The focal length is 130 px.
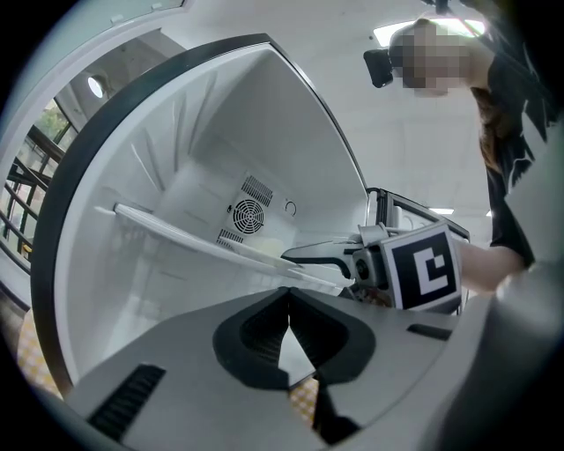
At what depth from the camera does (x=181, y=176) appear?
0.201 meters

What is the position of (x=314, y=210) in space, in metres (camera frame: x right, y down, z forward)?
(0.095, -0.047, 0.407)

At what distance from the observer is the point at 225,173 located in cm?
26.4

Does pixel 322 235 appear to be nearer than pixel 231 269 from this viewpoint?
No

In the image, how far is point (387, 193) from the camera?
0.278 meters

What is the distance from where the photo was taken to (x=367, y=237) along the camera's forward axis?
0.399 feet

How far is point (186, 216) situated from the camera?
0.214 m

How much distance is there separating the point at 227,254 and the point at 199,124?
0.551 ft

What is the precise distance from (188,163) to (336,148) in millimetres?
275

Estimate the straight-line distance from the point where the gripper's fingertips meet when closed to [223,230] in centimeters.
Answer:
21.0

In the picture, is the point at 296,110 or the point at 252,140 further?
the point at 252,140

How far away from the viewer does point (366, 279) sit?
91 millimetres

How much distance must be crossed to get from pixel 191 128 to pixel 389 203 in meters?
0.395

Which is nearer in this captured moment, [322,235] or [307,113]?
[307,113]

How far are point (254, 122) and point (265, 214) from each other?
209 mm

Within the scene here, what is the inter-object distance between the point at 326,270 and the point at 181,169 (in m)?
0.369

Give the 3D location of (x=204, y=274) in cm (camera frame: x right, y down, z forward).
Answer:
(-16.2, 10.1, 24.1)

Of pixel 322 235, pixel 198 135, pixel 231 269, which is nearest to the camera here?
pixel 198 135

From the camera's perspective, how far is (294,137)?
0.715ft

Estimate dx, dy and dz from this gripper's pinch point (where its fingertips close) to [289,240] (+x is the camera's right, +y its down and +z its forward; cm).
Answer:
(0.9, -0.8, 29.1)

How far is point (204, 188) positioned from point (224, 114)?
0.145 metres

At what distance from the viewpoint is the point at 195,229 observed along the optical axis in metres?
0.227

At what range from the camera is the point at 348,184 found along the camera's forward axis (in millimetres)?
287

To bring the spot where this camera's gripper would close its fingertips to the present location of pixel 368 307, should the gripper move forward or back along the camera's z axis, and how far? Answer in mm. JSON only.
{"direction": "back", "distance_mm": 44}

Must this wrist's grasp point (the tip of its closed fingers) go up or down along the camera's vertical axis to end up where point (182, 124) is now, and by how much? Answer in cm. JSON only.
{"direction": "up", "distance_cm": 14.7}

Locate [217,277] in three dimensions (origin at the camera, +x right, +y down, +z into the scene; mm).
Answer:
(-143, 114, 258)

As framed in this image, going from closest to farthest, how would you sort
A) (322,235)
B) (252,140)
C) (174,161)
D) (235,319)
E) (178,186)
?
1. (235,319)
2. (174,161)
3. (178,186)
4. (252,140)
5. (322,235)
